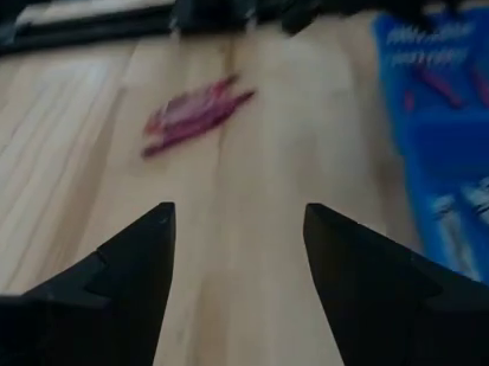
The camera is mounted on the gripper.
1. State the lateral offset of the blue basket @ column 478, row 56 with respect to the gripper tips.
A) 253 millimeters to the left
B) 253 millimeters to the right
B)
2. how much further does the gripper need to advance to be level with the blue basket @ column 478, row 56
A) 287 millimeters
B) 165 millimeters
A)
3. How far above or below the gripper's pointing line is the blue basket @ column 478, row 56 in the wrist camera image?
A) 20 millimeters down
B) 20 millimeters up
B)
